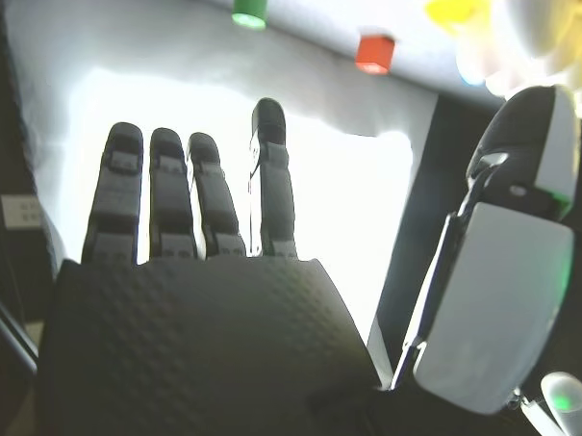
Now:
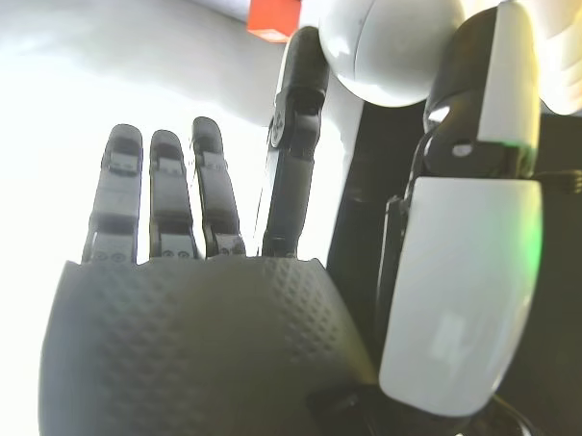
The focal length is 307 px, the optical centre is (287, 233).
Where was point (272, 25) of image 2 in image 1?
[374, 60]
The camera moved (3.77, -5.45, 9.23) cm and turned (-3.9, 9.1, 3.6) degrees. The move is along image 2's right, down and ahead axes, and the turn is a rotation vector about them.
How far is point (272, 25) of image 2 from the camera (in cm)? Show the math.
In image 1: (374, 60)
Lens distortion: too large to triangulate
Estimated depth ≈ 19.9 cm
